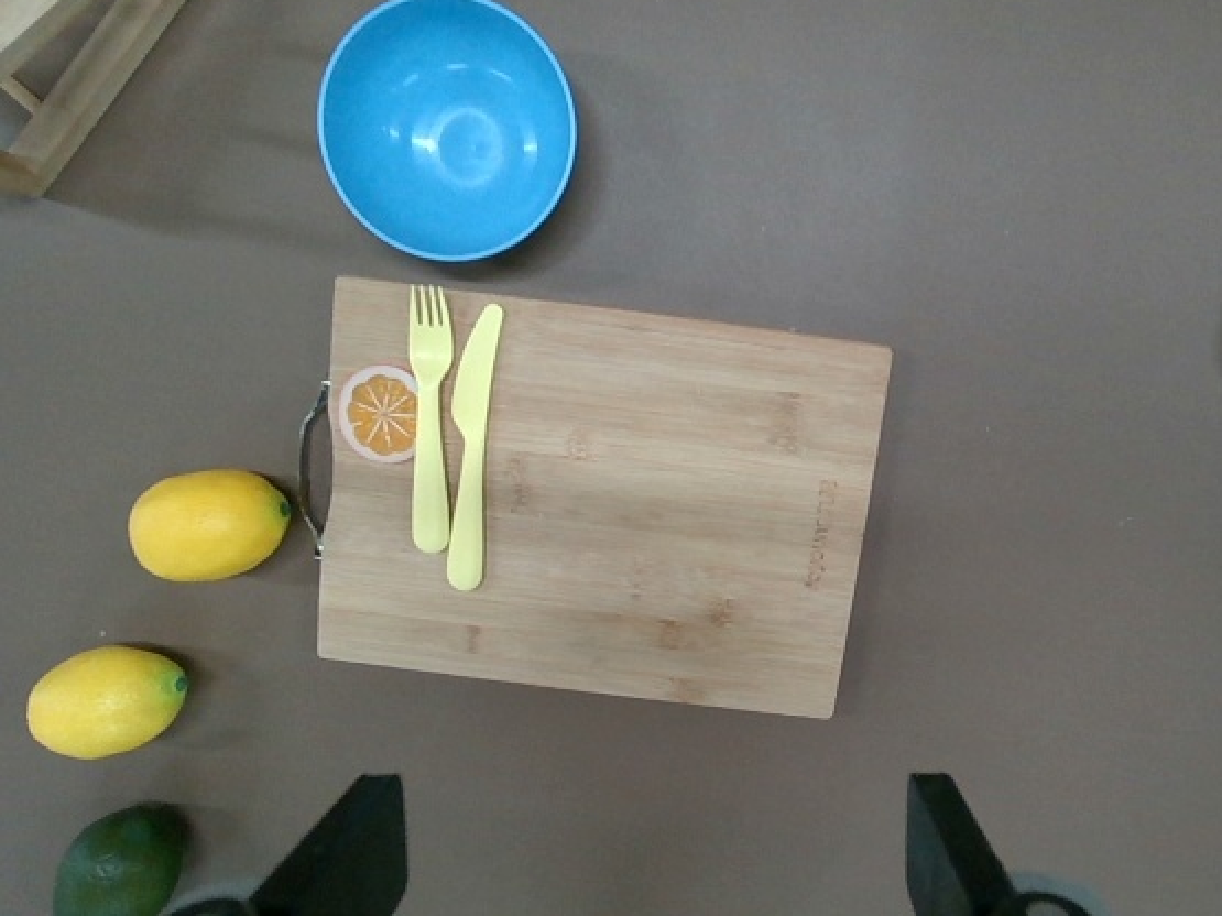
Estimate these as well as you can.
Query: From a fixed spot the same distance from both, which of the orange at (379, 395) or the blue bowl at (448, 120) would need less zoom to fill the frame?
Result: the blue bowl
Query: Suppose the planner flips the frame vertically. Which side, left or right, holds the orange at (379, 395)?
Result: left
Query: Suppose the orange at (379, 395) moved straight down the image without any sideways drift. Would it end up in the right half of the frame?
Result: no
